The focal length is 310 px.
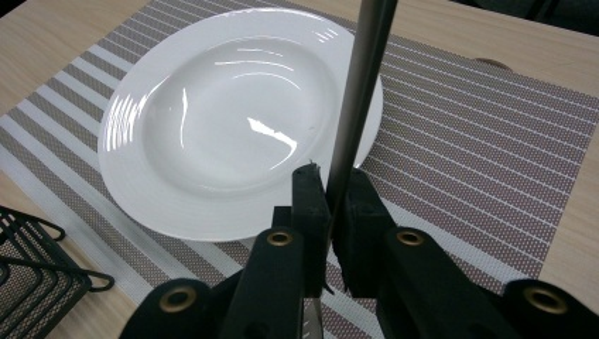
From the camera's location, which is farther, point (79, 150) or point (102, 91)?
point (102, 91)

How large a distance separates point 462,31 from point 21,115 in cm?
43.0

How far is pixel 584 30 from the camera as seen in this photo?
40.45 inches

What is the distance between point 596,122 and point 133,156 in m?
0.332

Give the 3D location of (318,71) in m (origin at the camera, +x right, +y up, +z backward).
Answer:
(0.016, 0.078, -0.246)

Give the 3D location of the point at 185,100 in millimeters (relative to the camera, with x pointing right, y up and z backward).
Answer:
(-98, 59, -265)

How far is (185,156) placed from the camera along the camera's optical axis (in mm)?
240

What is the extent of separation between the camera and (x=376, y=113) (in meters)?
0.202

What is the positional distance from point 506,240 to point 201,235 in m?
0.185

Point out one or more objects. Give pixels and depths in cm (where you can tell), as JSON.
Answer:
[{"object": "white plate", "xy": [233, 120], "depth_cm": 25.2}, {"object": "black wire caddy", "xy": [27, 254]}, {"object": "fork", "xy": [363, 78]}, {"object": "striped placemat", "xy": [466, 141], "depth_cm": 22.3}]

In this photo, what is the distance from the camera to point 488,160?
0.214 m

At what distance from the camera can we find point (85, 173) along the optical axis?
25.8 cm

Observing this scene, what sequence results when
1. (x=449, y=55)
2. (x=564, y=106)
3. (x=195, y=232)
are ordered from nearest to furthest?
(x=195, y=232), (x=564, y=106), (x=449, y=55)

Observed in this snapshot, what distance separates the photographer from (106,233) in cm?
22.8

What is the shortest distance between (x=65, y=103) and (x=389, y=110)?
0.309 metres

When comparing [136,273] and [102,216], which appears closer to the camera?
[136,273]

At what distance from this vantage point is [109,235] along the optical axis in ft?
0.746

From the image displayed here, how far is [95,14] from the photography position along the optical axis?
14.59 inches
